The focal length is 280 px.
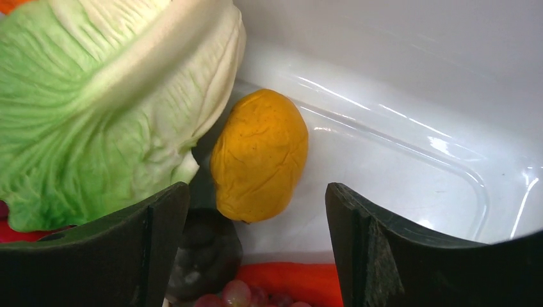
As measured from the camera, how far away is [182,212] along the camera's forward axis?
0.139 m

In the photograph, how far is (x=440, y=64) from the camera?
0.575ft

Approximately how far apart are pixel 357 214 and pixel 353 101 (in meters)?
0.130

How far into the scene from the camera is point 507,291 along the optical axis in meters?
0.043

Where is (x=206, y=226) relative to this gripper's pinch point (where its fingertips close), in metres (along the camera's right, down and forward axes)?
(-0.034, 0.028, 0.030)

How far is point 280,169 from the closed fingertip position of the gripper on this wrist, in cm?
2.5

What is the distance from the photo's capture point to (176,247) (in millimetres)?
130

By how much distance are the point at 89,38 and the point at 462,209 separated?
24.8cm

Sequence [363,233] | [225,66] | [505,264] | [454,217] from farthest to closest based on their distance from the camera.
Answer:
[454,217] > [225,66] > [363,233] > [505,264]

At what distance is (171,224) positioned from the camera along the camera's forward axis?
0.123m

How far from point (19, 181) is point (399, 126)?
0.235m

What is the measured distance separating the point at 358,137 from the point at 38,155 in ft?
0.635

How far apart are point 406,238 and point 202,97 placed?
0.117 m

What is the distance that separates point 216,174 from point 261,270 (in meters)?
0.081

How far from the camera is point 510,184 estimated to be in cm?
19.3

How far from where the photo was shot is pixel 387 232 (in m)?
0.078

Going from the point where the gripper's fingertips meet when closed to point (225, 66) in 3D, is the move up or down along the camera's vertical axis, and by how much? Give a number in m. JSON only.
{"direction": "up", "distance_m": 0.065}

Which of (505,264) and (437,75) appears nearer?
(505,264)

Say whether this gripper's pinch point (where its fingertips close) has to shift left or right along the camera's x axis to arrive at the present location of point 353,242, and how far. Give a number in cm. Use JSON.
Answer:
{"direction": "right", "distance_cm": 3.9}

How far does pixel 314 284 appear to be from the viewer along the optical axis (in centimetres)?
18.7

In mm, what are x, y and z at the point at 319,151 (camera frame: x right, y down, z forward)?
(36, -3, 212)

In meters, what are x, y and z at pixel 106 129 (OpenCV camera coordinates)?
(-0.080, -0.013, 0.134)

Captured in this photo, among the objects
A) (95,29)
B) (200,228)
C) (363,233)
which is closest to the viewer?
(363,233)

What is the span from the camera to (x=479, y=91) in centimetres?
17.7

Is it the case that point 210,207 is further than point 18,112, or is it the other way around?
point 210,207

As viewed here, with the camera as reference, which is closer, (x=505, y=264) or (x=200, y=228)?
(x=505, y=264)

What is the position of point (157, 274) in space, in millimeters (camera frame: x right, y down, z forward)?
(-44, 46, 107)
